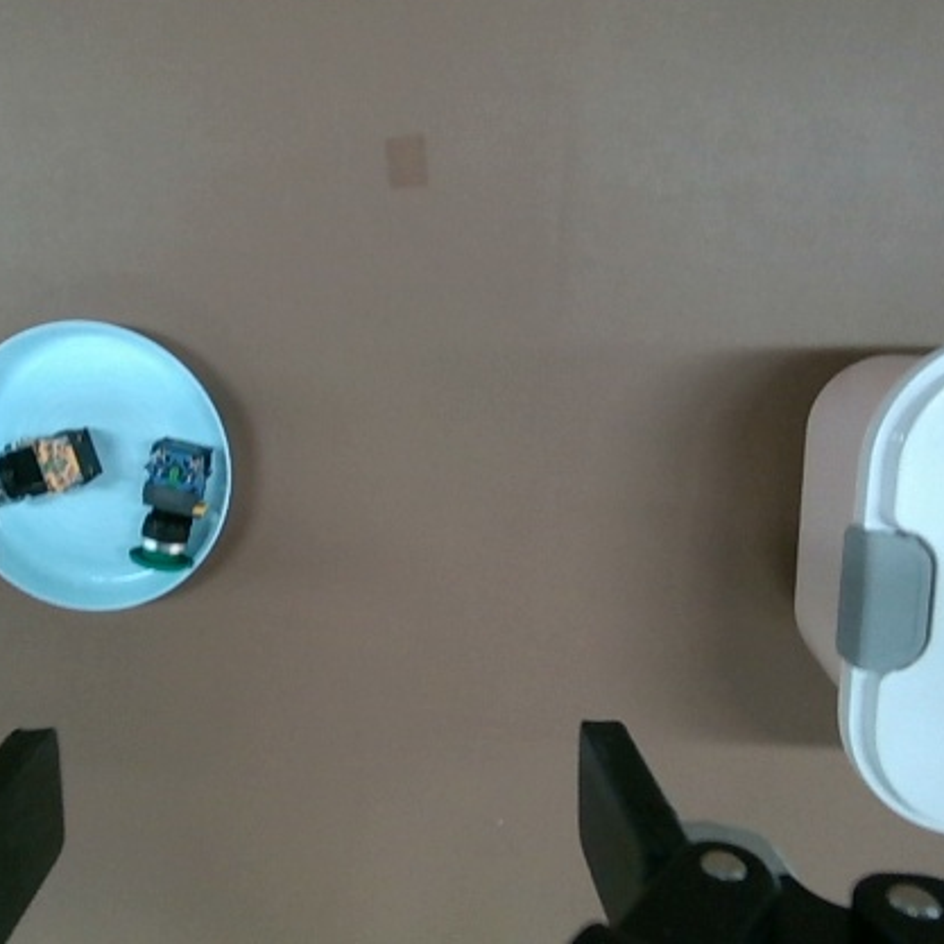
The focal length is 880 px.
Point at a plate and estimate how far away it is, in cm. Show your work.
Location: (80, 372)
Edges: (87, 322), (87, 610)
Apparent size = 610 - 322 = 288 px
Real size ≈ 18.4 cm
Depth = focal length · real size / apparent size = 880 · 18.4 / 288 = 56.2 cm
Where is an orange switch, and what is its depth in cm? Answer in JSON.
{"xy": [41, 472], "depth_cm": 53.6}
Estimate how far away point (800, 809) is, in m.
0.565
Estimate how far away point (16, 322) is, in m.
0.552
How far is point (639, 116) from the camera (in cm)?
50.7
